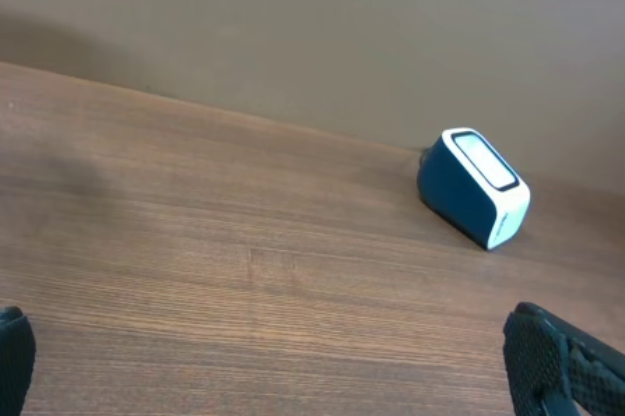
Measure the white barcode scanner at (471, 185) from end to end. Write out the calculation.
Real span ≈ 13.1 cm
Edges: (430, 149), (519, 227)
Span in the image = √((519 − 430)² + (227 − 149)²) = 118 px
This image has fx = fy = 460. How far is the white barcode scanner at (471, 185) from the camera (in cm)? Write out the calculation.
Distance = focal length × real span / span in the image = 460 × 13.1 / 118 = 51.1 cm
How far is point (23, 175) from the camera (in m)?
0.383
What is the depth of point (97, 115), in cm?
50.6
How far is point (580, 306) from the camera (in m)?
0.451
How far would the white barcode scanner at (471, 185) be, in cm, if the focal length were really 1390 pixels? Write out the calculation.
Distance = focal length × real span / span in the image = 1390 × 13.1 / 118 = 154.3 cm
